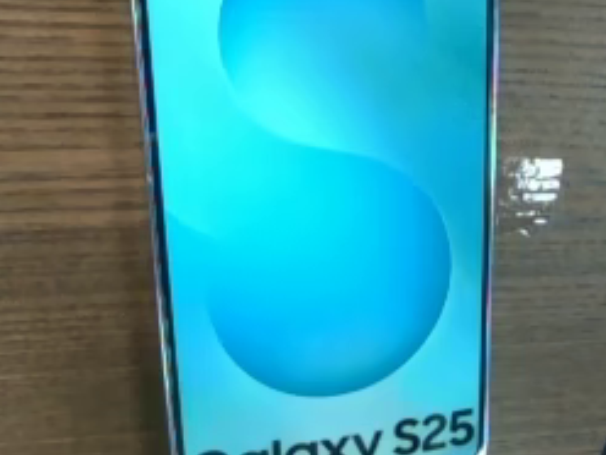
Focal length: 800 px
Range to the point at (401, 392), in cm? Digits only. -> 17.3
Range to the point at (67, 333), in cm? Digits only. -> 15.6
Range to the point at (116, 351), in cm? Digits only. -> 16.1
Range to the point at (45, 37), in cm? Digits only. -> 14.1
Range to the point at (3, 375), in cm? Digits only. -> 15.4
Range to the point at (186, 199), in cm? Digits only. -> 14.9
